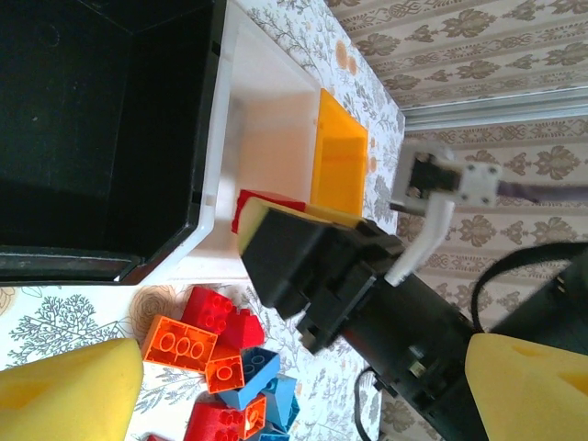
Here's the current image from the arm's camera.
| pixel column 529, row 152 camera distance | 28.3 in |
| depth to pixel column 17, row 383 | 2.8 in |
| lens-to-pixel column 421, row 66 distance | 25.3 in |
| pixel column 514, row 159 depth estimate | 28.8 in |
